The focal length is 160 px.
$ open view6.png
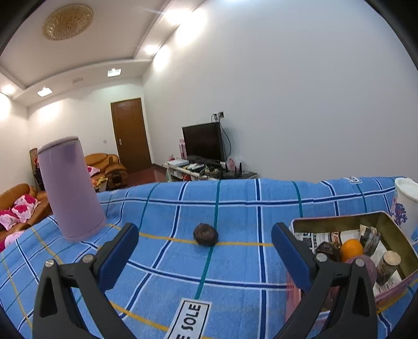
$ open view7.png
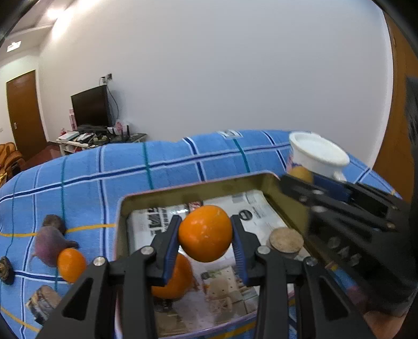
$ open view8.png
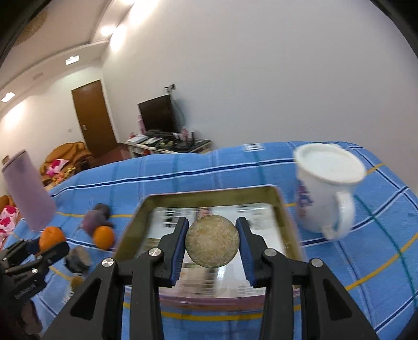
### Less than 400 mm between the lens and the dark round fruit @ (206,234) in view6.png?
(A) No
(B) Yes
B

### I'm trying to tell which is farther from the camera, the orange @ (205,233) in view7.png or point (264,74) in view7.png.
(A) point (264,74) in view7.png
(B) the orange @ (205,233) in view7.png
A

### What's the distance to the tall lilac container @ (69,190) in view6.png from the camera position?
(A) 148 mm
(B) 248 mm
B

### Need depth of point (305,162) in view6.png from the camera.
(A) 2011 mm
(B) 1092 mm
B

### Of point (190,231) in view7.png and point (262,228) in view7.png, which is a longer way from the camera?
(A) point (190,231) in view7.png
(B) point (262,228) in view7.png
B

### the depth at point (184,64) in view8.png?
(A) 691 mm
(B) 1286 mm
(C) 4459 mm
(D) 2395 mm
B

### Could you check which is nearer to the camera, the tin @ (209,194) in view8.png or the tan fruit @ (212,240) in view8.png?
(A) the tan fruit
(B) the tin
A

